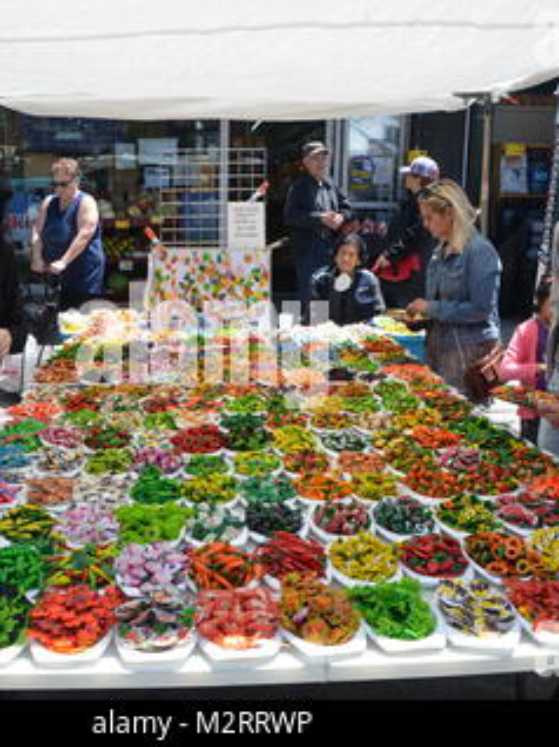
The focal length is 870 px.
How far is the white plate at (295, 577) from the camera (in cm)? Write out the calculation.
Edges: (263, 580), (329, 572)
Real size: about 16.5 cm
Size in pixels = sqrt((329 - 263)^2 + (580 - 572)^2) = 66 px
Depth = focal length * real size / size in pixels = 870 * 16.5 / 66 = 217.5 cm
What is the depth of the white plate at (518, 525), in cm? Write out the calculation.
Edges: (494, 514), (535, 532)
Real size: about 12.7 cm
Size in pixels = sqrt((535 - 494)^2 + (532 - 514)^2) = 45 px
Depth = focal length * real size / size in pixels = 870 * 12.7 / 45 = 245.5 cm
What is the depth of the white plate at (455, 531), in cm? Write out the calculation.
Edges: (435, 520), (469, 535)
Real size: about 10.8 cm
Size in pixels = sqrt((469 - 435)^2 + (535 - 520)^2) = 37 px
Depth = focal length * real size / size in pixels = 870 * 10.8 / 37 = 253.9 cm
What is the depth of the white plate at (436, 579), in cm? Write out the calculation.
Edges: (401, 571), (473, 571)
Real size: about 18.0 cm
Size in pixels = 473 - 401 = 72 px
Depth = focal length * real size / size in pixels = 870 * 18.0 / 72 = 217.5 cm
